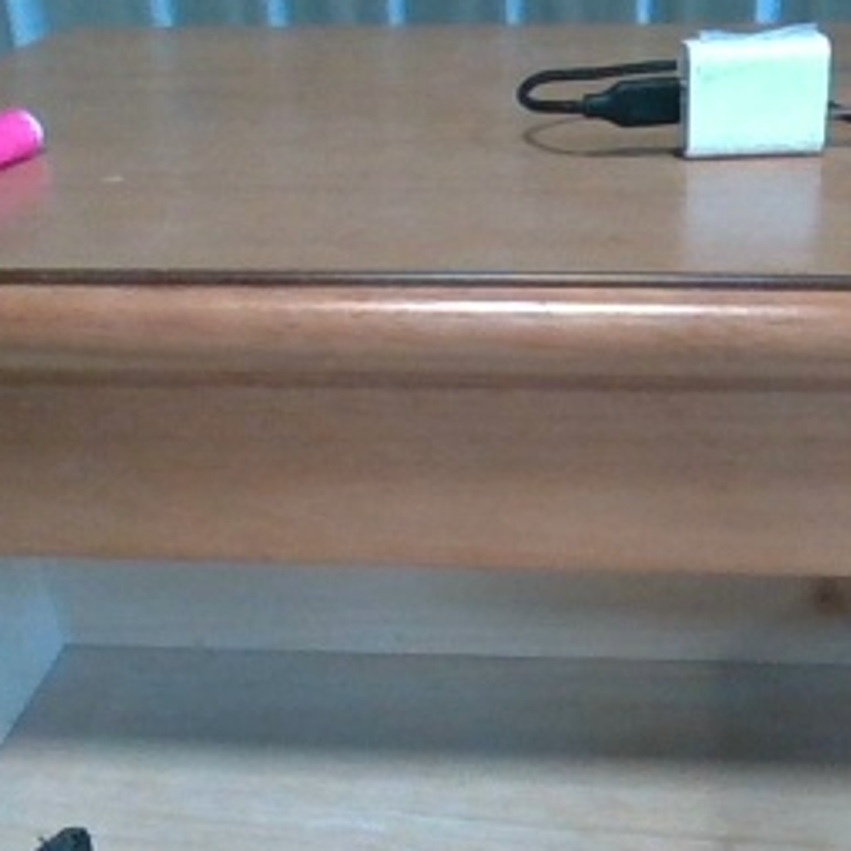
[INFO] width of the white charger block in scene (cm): 4.8
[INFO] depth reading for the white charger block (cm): 44.4
